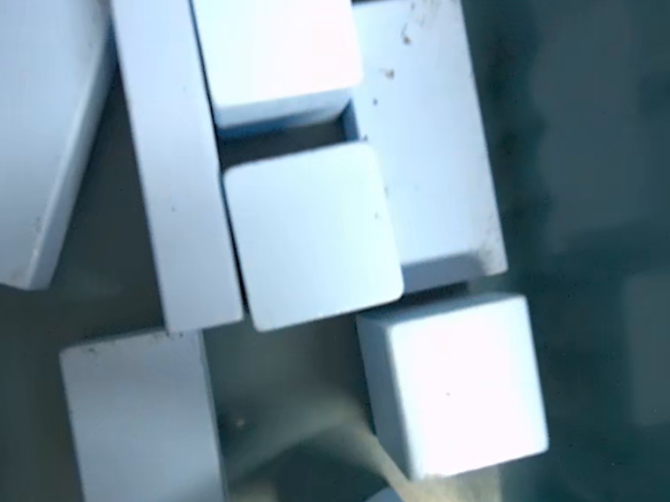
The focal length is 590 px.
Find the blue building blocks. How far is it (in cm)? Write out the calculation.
Position in the image: (311, 238)
Opposite edges: (237, 251), (392, 218)
Apparent size = √((392 - 237)² + (251 - 218)²) = 158 px
Physical size ≈ 3.0 cm
Distance = focal length · physical size / apparent size = 590 · 3.0 / 158 = 11.2 cm
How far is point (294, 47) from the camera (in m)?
0.11
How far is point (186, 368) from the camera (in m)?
0.12
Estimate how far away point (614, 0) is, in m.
0.10
